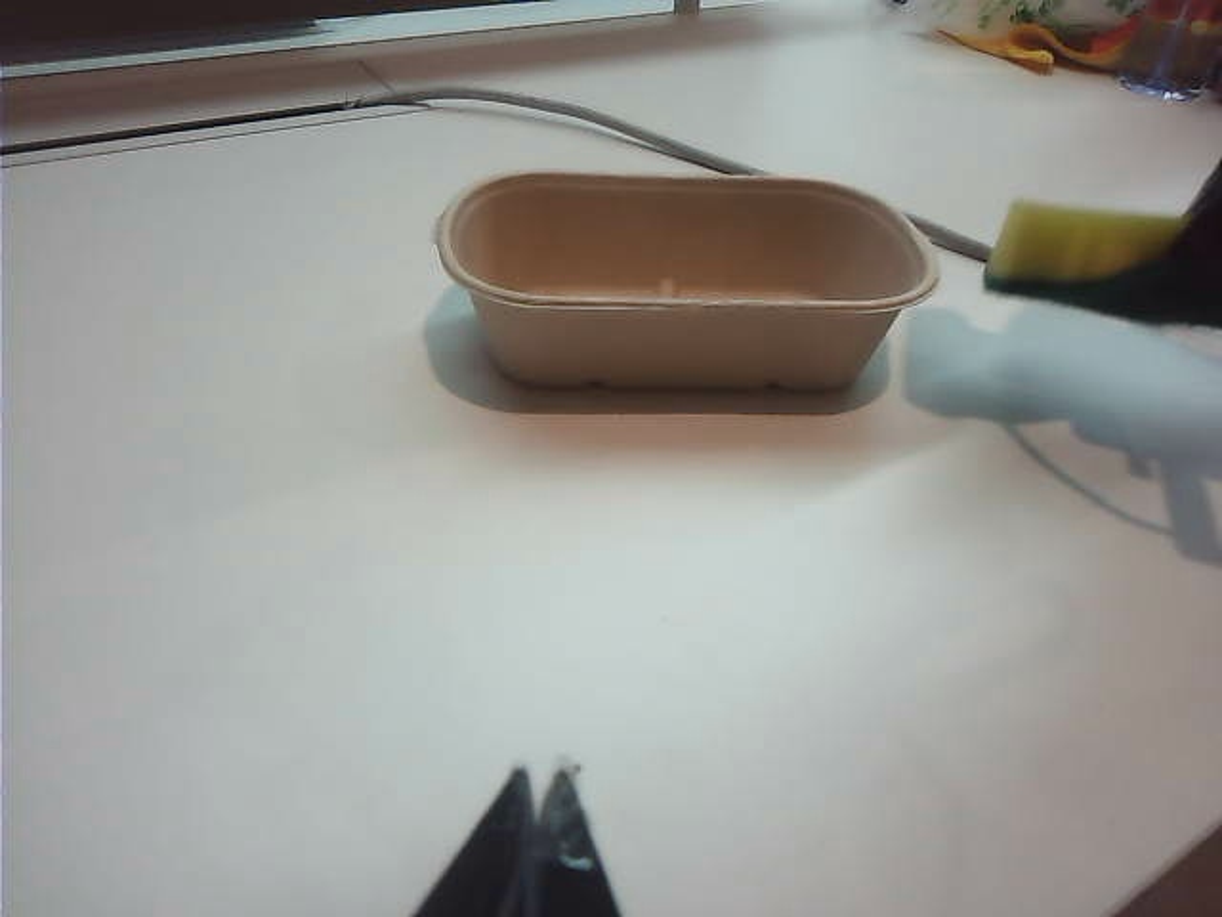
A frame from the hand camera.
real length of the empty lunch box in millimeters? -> 171 mm
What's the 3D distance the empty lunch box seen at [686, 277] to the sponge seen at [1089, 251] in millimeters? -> 157 mm
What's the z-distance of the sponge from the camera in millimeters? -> 304 mm
